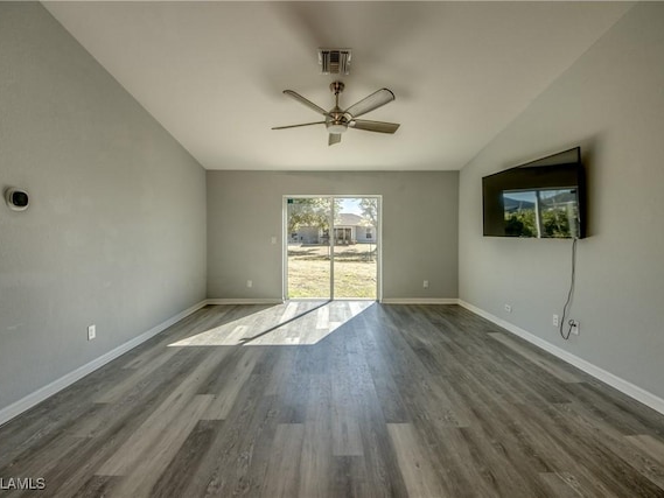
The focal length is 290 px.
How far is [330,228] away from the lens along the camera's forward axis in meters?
5.40

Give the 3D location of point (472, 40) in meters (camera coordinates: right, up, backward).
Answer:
(1.22, 1.81, -2.46)

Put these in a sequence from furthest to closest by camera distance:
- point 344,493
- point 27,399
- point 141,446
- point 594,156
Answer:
point 594,156, point 27,399, point 141,446, point 344,493

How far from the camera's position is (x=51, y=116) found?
232 centimetres

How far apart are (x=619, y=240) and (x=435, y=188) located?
10.3 ft

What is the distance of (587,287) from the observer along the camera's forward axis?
2582 mm

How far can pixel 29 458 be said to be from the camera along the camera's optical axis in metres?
1.62

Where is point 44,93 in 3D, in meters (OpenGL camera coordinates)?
(-2.21, 1.20, -2.26)

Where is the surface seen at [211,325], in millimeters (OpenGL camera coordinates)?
(-1655, -1064, -4005)

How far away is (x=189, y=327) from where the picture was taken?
3.95m

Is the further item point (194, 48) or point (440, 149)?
point (440, 149)

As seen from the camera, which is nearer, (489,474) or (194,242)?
(489,474)

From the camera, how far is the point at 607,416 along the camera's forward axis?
1.93 m

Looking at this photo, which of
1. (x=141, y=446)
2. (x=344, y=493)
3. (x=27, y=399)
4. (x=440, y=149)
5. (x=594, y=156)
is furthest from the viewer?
(x=440, y=149)

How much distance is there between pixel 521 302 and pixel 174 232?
4.73 metres

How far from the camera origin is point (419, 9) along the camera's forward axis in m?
2.22

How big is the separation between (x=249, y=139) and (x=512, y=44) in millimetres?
3248

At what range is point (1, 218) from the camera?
6.44 ft

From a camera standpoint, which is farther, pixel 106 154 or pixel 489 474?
pixel 106 154

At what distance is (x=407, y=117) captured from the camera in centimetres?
357

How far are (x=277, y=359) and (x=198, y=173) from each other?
3.61 m

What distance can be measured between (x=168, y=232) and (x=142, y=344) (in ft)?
4.89

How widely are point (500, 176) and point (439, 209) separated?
1.68 meters
